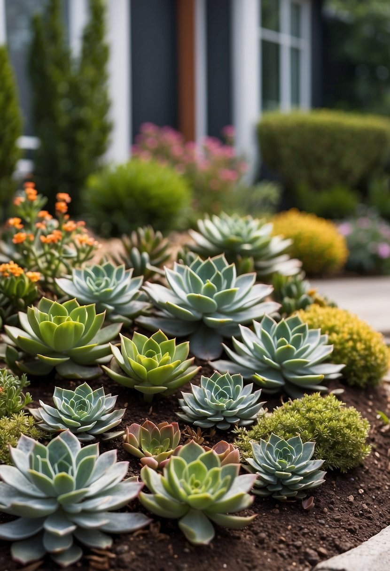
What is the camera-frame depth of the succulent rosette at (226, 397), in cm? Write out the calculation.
Edge pixels: (181, 394), (264, 402)
True span across the view ≈ 34.6 cm
Span in pixels = sqrt((264 - 181)^2 + (402 - 394)^2) = 83 px
Focal length ≈ 590 px
Depth = focal length * true span / span in pixels = 590 * 34.6 / 83 = 246.0 cm
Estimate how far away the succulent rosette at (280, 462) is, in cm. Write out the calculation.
Edge pixels: (244, 466), (321, 466)
True span across the view ≈ 28.5 cm
Span in pixels = 321 - 244 = 77 px
Depth = focal length * true span / span in pixels = 590 * 28.5 / 77 = 218.4 cm
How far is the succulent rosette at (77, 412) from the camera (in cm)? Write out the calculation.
Edge pixels: (34, 418), (124, 409)
True span across the view ≈ 34.7 cm
Span in pixels = sqrt((124 - 34)^2 + (418 - 409)^2) = 90 px
Depth = focal length * true span / span in pixels = 590 * 34.7 / 90 = 227.5 cm
